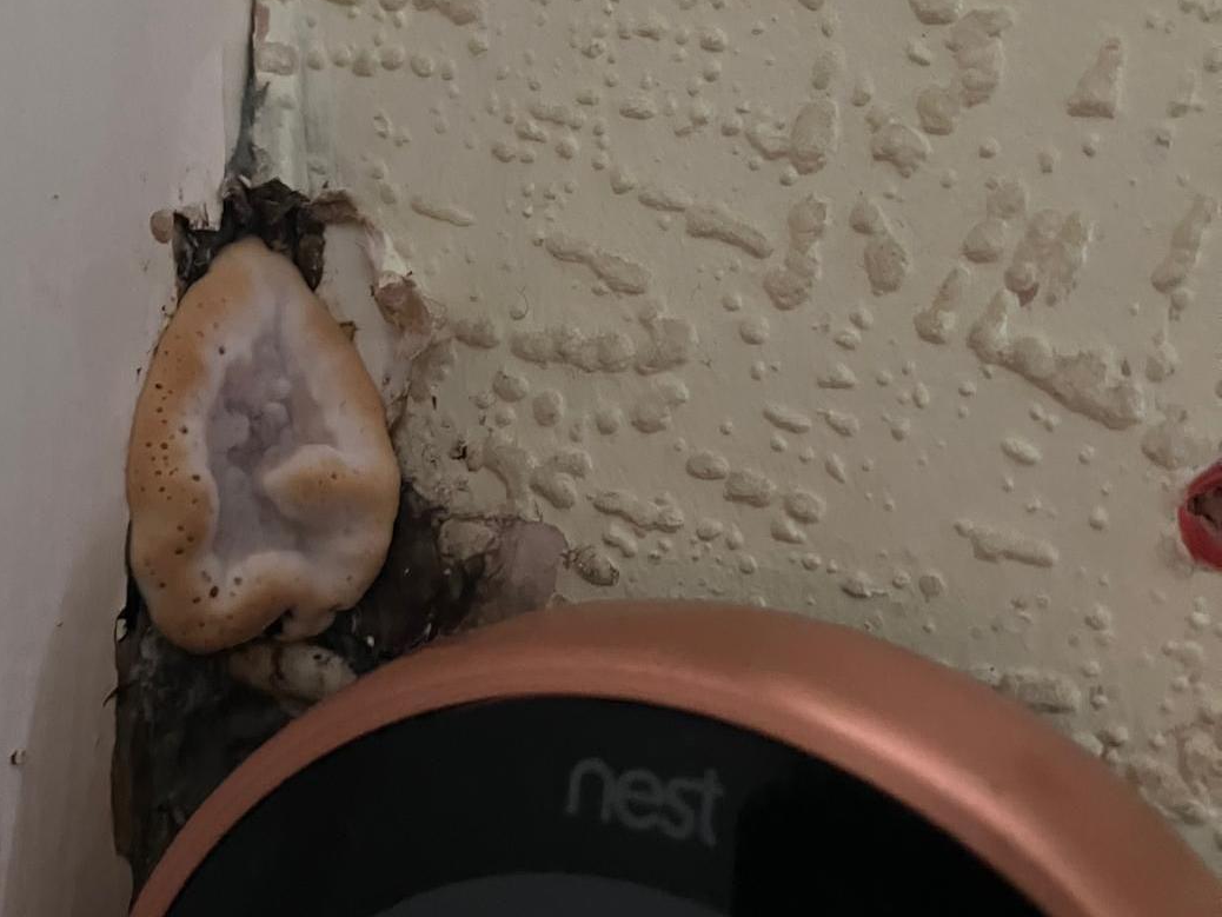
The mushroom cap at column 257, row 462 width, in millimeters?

19 millimeters, roughly.

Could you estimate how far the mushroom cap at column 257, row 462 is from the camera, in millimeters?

I'd say 140 millimeters.

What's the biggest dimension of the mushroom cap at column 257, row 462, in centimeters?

Roughly 3 centimeters.

